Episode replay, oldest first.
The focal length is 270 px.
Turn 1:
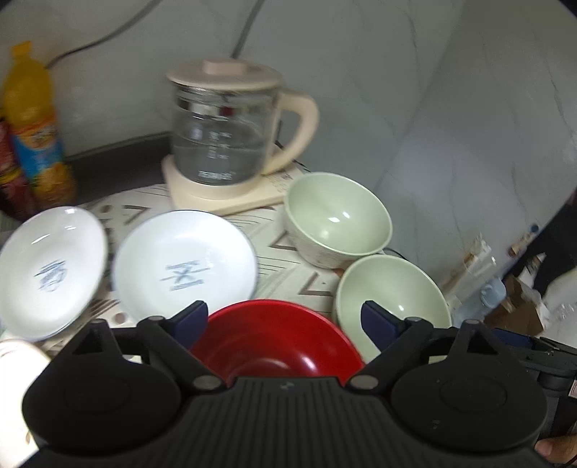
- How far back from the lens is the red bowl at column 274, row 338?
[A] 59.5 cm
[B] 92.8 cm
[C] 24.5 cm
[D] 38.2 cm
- C
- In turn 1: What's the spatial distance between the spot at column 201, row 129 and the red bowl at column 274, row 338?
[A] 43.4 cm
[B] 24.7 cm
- B
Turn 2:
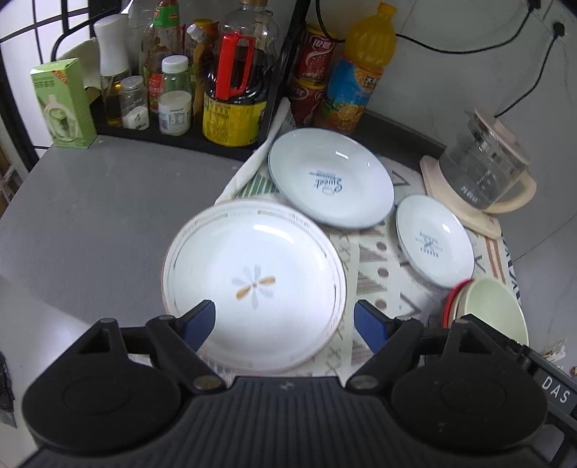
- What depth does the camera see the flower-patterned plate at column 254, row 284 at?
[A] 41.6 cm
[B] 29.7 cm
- B
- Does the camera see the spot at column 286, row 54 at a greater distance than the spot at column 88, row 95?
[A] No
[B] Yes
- A
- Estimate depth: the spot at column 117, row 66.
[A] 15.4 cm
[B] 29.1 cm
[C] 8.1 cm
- B
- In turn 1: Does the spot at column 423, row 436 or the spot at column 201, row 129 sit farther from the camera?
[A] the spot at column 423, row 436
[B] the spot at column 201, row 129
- B
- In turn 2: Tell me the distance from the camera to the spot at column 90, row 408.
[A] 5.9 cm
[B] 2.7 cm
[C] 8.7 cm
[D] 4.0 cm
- D
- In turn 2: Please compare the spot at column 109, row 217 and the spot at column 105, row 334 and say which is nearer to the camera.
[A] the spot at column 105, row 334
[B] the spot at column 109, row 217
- A
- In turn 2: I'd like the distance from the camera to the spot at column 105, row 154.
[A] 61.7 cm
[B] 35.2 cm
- B
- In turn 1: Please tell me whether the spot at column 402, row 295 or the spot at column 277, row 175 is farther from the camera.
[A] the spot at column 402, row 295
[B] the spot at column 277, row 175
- B
